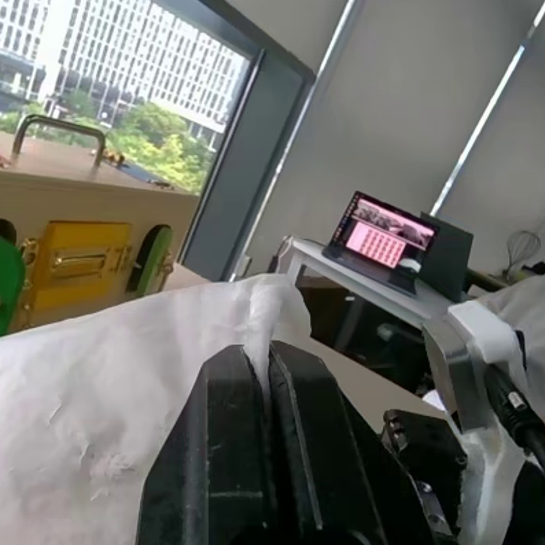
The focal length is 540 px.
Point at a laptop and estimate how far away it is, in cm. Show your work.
Position in the image: (382, 240)
Opposite edges: (339, 224), (425, 260)
Span in the image = √((425 - 339)² + (260 - 224)²) = 93 px
Actual span ≈ 27.2 cm
Distance = focal length × actual span / span in the image = 540 × 27.2 / 93 = 157.9 cm
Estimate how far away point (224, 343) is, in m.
0.10
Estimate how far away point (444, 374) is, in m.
0.23
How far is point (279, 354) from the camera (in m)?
0.09
